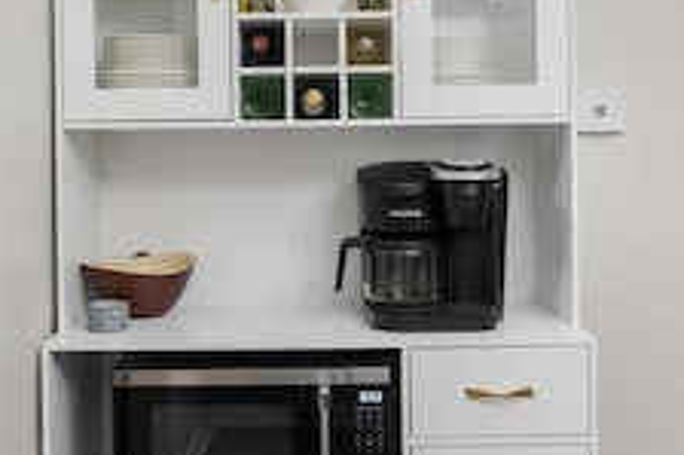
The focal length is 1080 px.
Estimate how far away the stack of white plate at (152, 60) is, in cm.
231.2
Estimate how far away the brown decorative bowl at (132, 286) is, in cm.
239.5
